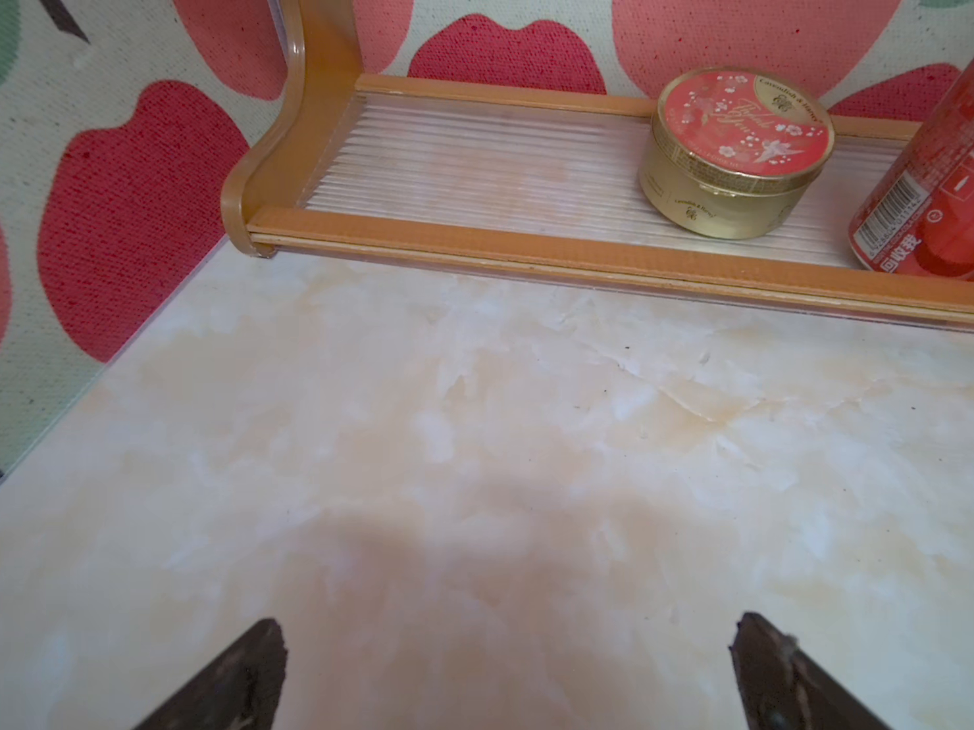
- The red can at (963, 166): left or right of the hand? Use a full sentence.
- The lateral correction needed for the red can at (963, 166) is to the right.
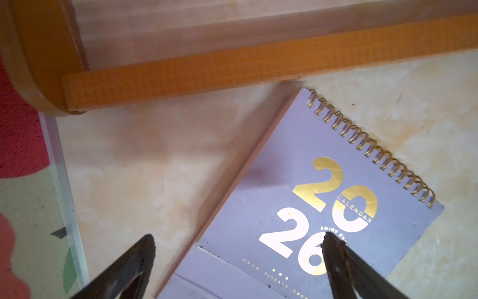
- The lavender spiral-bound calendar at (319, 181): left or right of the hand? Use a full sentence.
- The lateral correction needed for the lavender spiral-bound calendar at (319, 181) is to the right.
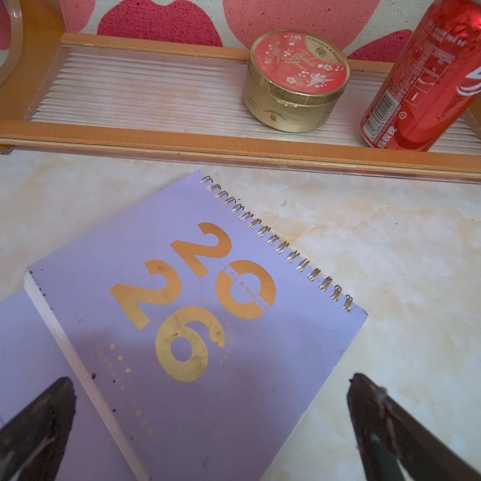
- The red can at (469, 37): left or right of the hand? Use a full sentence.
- The lateral correction needed for the red can at (469, 37) is to the right.
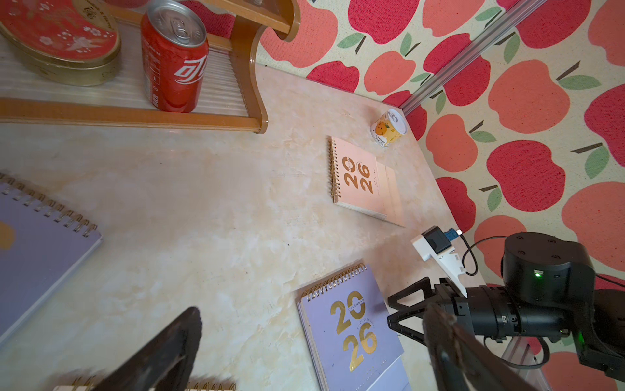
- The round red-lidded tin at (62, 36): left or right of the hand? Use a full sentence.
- The lateral correction needed for the round red-lidded tin at (62, 36) is to the left.
